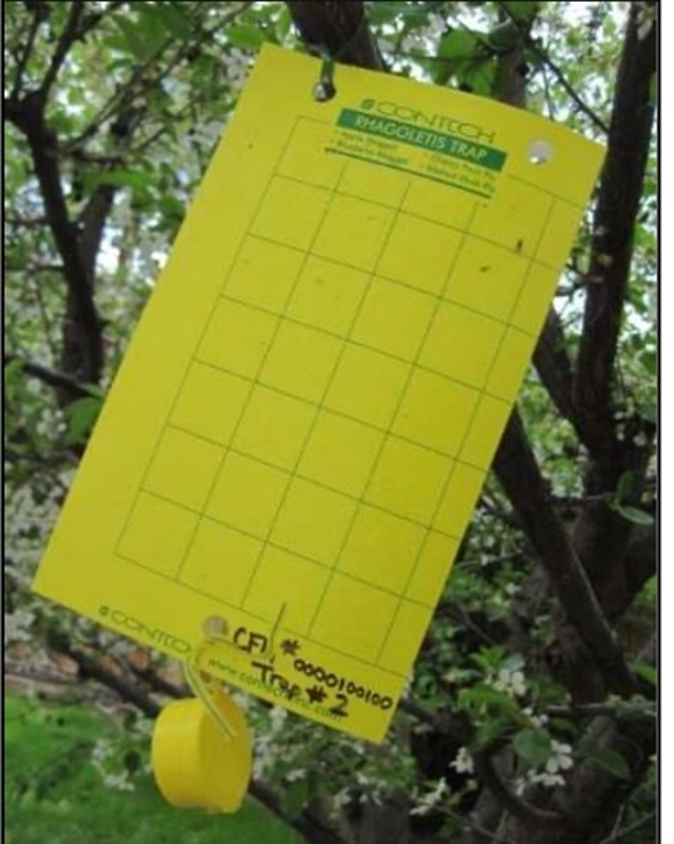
The yellow plastic lure cap has a depth from the camera of 67.9 centimetres.
Taking depth into account, the yellow sticky trap @ 324,384 and the yellow plastic lure cap @ 201,755 are 14.1 centimetres apart.
The z-distance from the camera to the yellow sticky trap @ 324,384 is 69.6 centimetres.
Measured from the camera, the spot at pixel 152,491 is 69.6 centimetres away.
Going straight from the spot at pixel 152,491 to the spot at pixel 485,283 covers 14.5 centimetres.
The camera is separated from the spot at pixel 485,283 by 69.9 centimetres.
The camera sees the spot at pixel 329,599 at a depth of 68.0 centimetres.
From the viewpoint of this photo, the spot at pixel 393,306 is 69.9 centimetres away.
